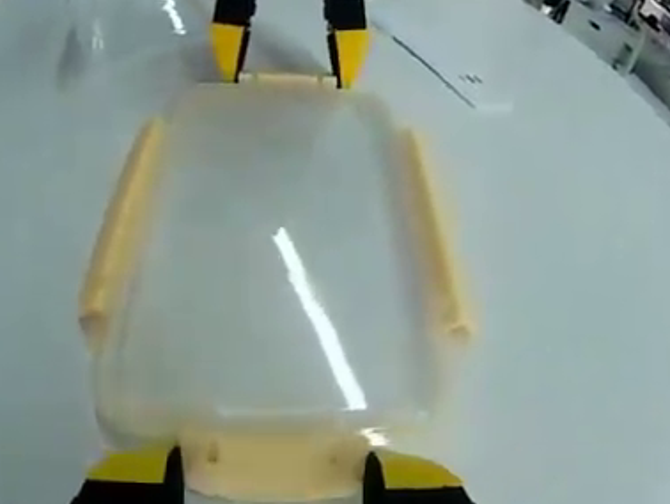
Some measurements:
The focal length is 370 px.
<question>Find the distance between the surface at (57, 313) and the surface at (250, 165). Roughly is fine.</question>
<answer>12cm.</answer>
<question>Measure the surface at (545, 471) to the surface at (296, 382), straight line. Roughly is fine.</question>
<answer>12cm.</answer>
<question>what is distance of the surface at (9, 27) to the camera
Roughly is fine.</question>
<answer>32cm.</answer>
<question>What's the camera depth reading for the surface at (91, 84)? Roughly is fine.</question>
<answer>23cm.</answer>
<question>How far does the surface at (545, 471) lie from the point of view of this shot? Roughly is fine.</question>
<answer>13cm.</answer>
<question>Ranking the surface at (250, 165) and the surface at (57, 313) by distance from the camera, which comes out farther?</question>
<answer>The surface at (250, 165).</answer>
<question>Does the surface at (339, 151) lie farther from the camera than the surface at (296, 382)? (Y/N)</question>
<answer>Y.</answer>
